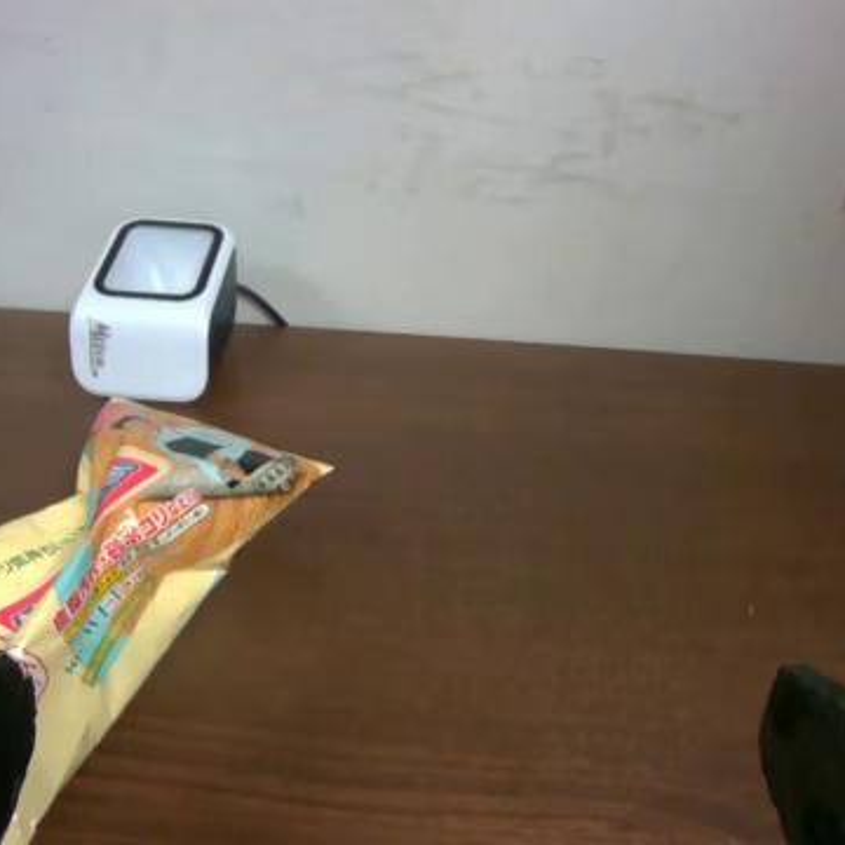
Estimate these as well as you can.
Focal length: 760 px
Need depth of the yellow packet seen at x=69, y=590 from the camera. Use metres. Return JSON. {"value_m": 0.283}
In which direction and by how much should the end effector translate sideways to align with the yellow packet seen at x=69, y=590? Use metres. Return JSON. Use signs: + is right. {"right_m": -0.123}
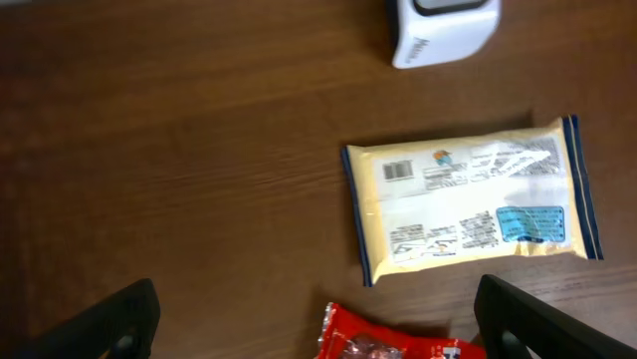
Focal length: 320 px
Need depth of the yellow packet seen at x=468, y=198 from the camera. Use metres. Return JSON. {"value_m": 0.306}
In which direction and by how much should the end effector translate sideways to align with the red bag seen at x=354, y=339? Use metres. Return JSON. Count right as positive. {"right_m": 0.034}
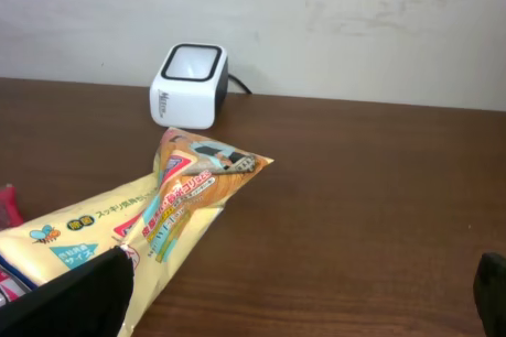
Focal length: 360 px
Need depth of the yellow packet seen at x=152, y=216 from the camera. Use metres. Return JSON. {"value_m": 0.285}
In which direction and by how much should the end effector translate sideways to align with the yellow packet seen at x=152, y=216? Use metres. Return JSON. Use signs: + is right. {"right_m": -0.120}
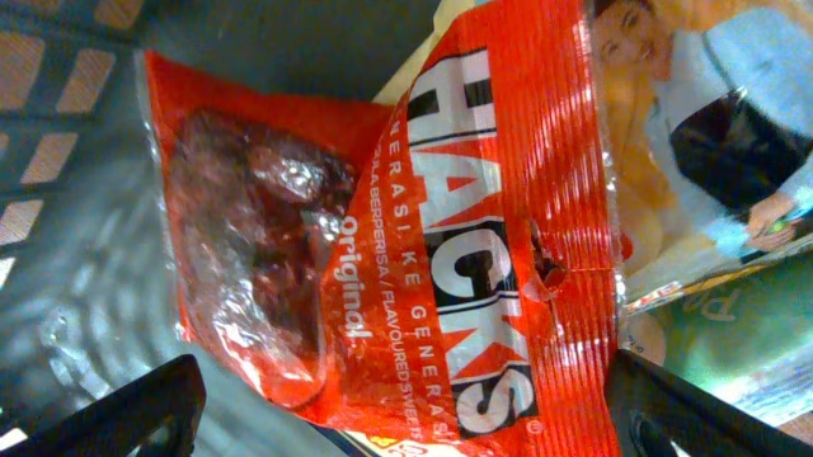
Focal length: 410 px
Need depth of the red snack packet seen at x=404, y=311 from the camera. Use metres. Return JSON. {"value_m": 0.099}
